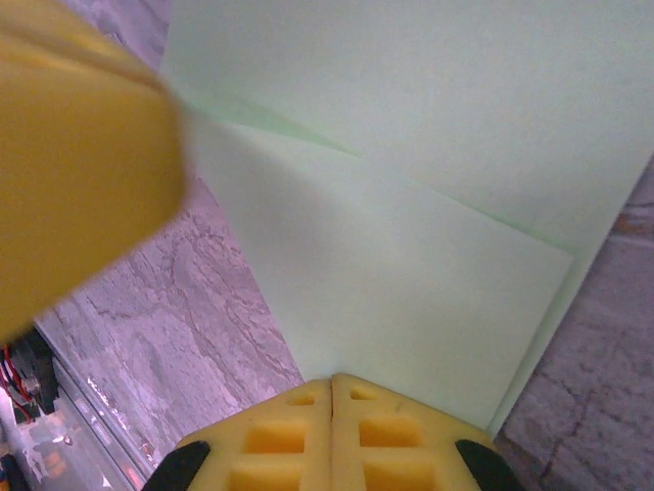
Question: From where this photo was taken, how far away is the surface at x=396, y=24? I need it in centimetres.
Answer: 6.3 centimeters

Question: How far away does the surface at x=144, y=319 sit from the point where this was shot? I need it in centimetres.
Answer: 15.8 centimeters

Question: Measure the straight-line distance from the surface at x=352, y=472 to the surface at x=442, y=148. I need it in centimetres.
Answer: 5.0 centimeters

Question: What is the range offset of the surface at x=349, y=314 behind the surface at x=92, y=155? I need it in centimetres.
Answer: 4.6 centimeters

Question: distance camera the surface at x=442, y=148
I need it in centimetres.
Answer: 6.4 centimeters

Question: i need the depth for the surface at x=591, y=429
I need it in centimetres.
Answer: 6.0 centimeters

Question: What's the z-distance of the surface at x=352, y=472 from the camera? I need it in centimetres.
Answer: 5.6 centimeters

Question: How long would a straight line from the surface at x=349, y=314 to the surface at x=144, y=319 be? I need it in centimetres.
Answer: 10.7 centimeters

